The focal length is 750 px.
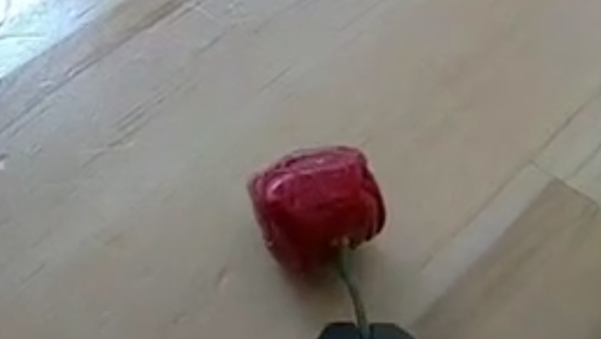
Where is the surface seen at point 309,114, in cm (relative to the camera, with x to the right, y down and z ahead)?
(0.2, -1.0, 14.8)

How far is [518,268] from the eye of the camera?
0.414 ft

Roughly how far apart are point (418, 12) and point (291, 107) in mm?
38

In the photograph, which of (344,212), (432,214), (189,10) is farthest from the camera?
(189,10)

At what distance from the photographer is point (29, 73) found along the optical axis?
0.508 ft

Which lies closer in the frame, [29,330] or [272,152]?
[29,330]

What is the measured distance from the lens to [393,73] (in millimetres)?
154

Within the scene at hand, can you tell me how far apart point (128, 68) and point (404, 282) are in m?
0.07

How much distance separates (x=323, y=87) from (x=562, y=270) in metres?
0.06

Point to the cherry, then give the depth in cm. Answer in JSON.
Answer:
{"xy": [319, 207], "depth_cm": 11.2}

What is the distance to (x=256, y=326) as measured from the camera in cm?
12.0

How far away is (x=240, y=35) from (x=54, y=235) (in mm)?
59

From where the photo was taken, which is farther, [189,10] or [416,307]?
[189,10]

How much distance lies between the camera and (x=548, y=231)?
0.428ft

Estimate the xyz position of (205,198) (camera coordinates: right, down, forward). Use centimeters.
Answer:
(-1.7, 0.5, 13.6)

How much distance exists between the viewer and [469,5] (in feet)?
0.54

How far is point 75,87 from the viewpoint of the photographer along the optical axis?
0.15 metres

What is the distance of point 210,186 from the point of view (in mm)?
138
